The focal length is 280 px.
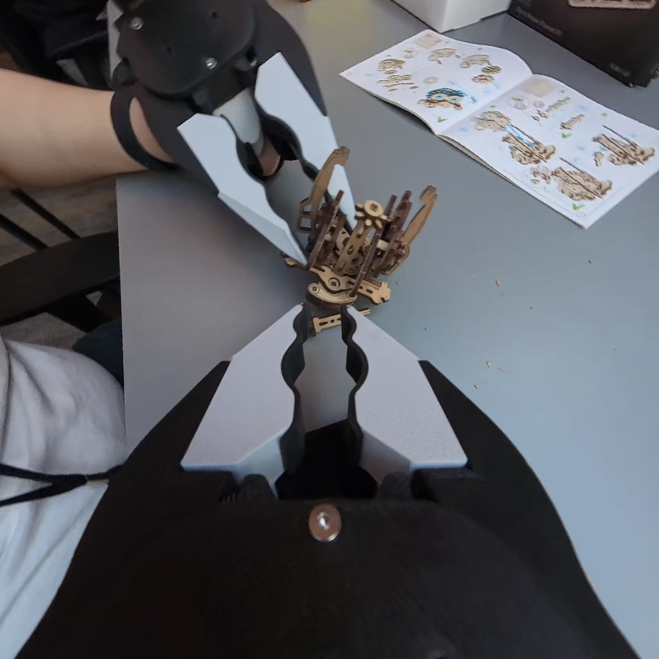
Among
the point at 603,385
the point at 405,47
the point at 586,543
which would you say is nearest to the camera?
the point at 586,543

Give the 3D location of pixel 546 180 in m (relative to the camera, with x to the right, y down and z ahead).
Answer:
(0.183, -0.125, 0.233)

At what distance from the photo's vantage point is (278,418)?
74 millimetres

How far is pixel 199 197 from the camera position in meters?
0.255

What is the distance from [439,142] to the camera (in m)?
0.262

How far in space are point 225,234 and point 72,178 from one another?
6.87 inches

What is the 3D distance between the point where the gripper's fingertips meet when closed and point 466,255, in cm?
12.8

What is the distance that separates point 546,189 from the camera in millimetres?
229

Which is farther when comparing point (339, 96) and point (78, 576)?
point (339, 96)

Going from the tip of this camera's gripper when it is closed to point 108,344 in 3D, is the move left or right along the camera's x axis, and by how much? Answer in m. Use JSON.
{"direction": "left", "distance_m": 0.281}

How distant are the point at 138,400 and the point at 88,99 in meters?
0.246

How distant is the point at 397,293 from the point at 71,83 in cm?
139.6

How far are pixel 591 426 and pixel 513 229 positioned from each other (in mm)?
145

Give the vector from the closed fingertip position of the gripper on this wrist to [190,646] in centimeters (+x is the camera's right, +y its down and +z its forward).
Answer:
(-1.7, 5.6, -11.6)

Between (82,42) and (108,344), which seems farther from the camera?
(82,42)

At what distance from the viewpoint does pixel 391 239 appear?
0.482 feet

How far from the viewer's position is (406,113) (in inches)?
11.13

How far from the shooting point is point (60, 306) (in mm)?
362

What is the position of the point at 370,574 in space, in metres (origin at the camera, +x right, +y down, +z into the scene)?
(0.006, 0.039, 0.044)

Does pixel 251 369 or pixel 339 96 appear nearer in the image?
pixel 251 369

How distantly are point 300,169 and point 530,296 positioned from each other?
222mm

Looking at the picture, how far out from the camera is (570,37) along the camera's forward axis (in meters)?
0.299

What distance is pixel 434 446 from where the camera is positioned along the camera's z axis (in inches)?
2.65

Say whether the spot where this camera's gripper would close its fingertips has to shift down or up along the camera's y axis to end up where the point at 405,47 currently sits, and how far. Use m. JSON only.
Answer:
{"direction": "up", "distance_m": 0.324}

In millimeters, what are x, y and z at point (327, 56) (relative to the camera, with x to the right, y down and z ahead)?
(-2, -334, 338)

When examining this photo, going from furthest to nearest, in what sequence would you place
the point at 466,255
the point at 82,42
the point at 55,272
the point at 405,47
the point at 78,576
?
1. the point at 82,42
2. the point at 55,272
3. the point at 405,47
4. the point at 466,255
5. the point at 78,576

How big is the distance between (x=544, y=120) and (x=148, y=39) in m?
0.321
